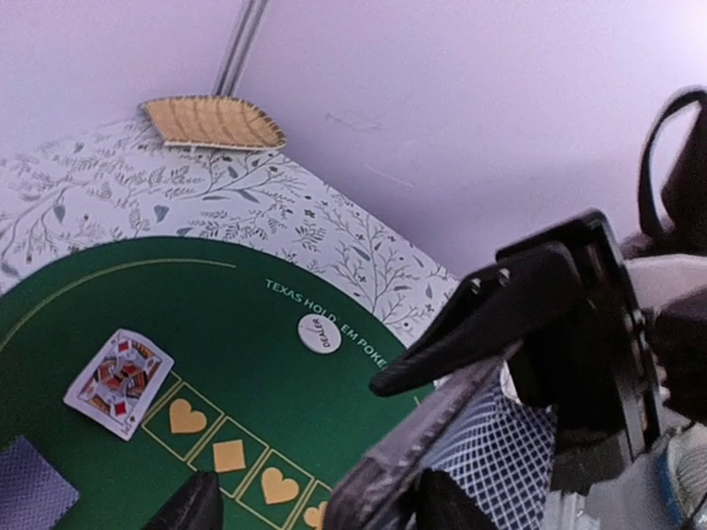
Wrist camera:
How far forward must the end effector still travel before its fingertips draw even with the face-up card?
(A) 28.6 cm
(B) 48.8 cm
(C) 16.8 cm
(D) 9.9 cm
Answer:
C
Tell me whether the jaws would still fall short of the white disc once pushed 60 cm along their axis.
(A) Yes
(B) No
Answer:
B
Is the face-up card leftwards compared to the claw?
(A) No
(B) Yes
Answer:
B
